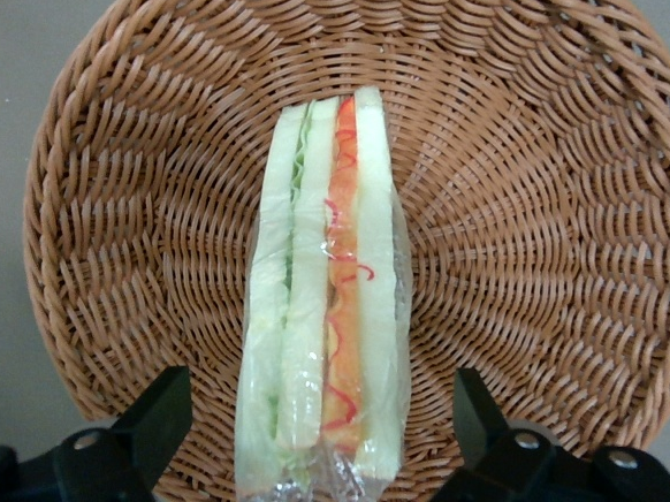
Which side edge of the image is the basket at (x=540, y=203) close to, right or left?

right

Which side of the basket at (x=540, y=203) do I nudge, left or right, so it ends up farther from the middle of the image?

left

